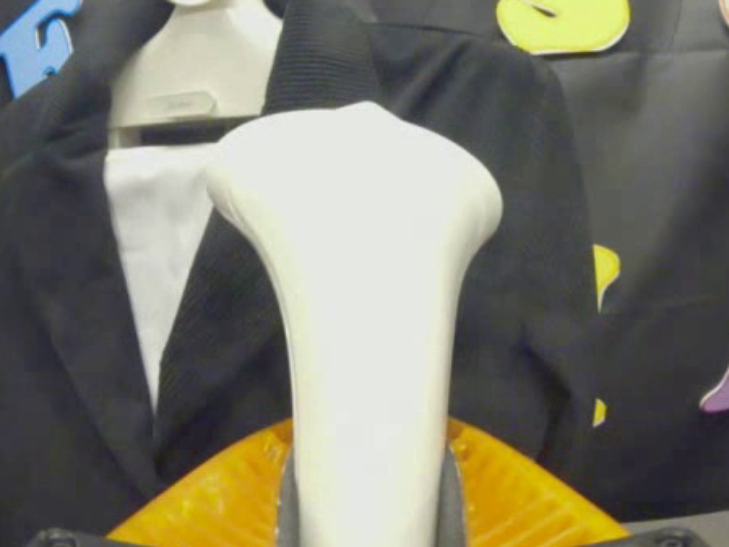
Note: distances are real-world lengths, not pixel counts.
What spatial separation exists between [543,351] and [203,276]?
0.514 ft

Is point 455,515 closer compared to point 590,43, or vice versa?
point 455,515

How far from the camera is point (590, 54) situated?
593 millimetres

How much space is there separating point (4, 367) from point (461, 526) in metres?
0.290

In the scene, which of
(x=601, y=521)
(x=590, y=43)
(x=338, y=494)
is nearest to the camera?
(x=601, y=521)

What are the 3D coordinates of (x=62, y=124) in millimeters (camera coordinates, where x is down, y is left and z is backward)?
(-92, 175, -252)

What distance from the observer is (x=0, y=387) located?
0.258 m

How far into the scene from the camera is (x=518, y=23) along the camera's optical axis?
1.975 feet

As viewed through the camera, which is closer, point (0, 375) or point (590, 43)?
point (0, 375)

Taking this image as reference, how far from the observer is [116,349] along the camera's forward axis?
0.260 metres

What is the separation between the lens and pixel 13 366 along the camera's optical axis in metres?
0.257

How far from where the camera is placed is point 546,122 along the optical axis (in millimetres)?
237

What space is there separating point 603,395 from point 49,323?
69.6cm

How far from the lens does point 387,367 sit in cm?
11.5

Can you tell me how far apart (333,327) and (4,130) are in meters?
0.286

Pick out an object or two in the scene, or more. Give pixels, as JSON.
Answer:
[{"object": "pale hanger", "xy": [200, 49]}]

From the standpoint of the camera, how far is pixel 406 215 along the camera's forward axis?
126 mm

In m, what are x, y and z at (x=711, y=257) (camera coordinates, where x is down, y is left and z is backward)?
(-0.010, -0.481, -0.612)
